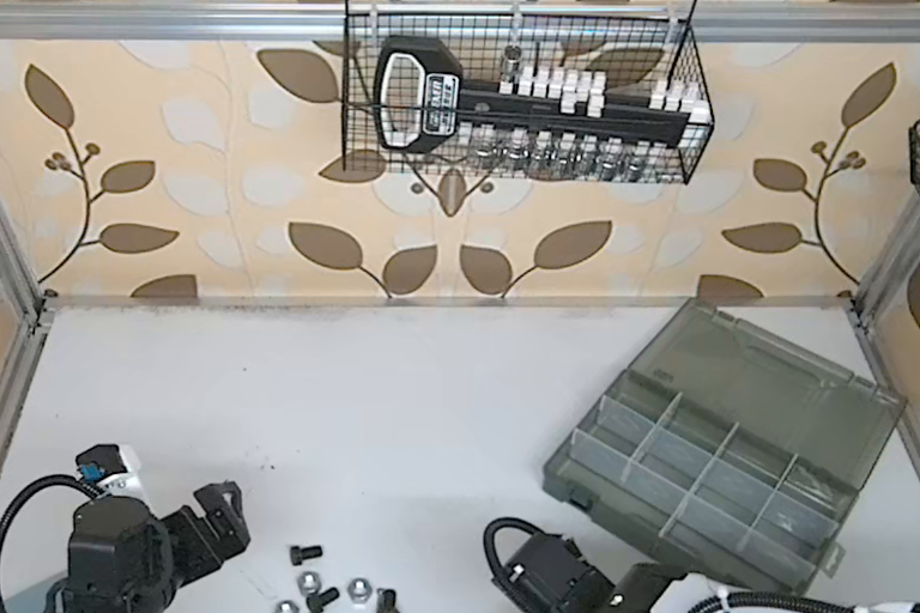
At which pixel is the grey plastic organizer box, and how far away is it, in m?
(730, 448), 1.059 m
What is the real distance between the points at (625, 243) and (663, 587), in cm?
65.4
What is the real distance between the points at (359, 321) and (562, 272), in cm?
28.6
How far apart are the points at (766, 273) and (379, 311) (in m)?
0.541
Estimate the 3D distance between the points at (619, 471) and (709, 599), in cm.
43.3
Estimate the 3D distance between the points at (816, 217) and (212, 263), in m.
0.807
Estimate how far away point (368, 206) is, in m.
1.132
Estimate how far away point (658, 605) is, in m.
0.632
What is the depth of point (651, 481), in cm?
98.8
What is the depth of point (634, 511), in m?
1.016
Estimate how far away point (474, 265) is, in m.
1.219
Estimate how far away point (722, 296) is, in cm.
125.1
